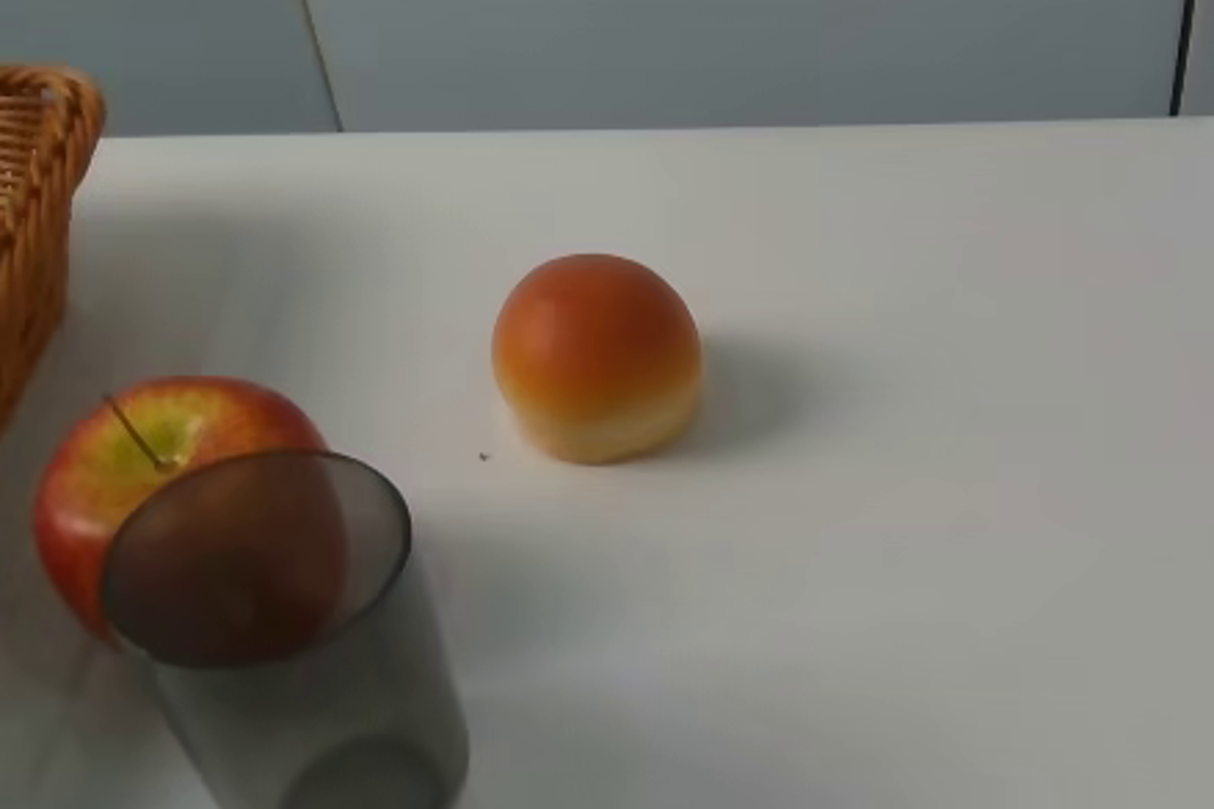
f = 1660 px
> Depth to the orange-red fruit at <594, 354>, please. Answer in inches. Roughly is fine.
Roughly 20 in.
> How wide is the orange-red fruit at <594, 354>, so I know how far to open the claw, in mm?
65 mm
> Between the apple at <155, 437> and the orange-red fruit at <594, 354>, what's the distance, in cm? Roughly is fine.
13 cm
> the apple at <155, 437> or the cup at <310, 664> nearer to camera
The cup, it seems.
